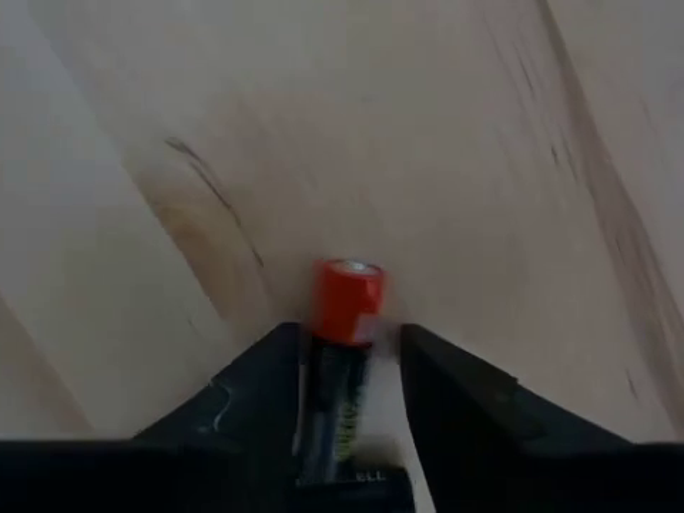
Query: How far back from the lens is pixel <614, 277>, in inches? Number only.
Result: 4.4
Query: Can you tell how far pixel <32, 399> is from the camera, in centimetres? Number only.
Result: 10.6
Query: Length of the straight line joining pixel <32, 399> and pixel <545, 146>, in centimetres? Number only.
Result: 13.2
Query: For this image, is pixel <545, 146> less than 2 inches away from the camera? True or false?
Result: False
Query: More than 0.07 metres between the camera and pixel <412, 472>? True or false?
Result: True
